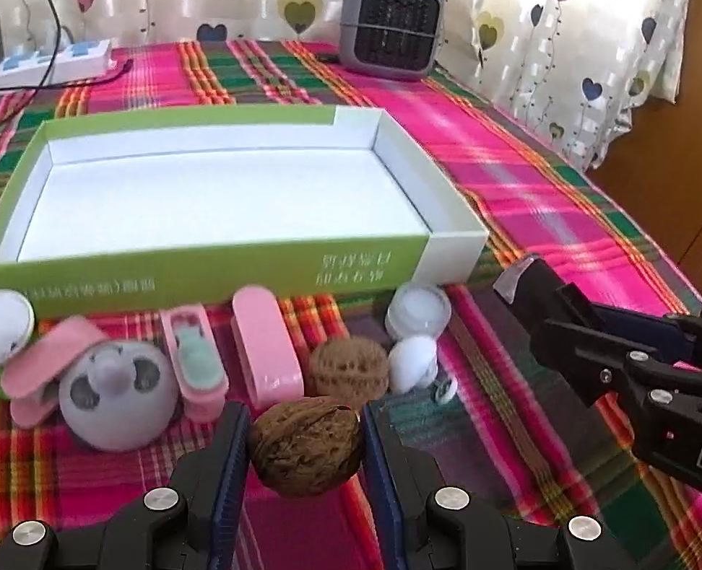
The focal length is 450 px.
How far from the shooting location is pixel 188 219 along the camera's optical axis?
230 mm

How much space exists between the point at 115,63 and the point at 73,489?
0.464 metres

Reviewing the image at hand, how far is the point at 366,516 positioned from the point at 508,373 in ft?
0.327

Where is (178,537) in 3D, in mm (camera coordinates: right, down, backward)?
(-30, 46, -67)

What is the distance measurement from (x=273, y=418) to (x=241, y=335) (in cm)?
5.8

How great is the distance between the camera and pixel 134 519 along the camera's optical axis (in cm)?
6.5

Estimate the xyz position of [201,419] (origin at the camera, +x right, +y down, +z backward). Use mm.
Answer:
(-54, 49, -151)

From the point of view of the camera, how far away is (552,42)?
2.560ft

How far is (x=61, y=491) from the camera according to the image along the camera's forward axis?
4.61 inches

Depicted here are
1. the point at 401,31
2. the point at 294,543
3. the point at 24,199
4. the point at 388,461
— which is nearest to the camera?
the point at 388,461

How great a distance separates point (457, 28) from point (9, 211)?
696mm

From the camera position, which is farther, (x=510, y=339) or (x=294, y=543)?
(x=510, y=339)

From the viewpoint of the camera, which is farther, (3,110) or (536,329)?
(3,110)

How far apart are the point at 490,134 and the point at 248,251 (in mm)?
338

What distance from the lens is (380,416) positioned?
107 mm

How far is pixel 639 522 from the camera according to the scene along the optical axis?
150 mm

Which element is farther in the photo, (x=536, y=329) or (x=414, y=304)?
(x=414, y=304)

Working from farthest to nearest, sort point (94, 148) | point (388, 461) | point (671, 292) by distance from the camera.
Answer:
point (671, 292)
point (94, 148)
point (388, 461)

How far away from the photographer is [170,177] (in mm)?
255

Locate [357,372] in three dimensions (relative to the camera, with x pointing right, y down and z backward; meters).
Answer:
(0.003, 0.031, -0.156)

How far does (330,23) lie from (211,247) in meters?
0.554

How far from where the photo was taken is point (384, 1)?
0.418 meters

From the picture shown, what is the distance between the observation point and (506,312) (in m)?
0.230
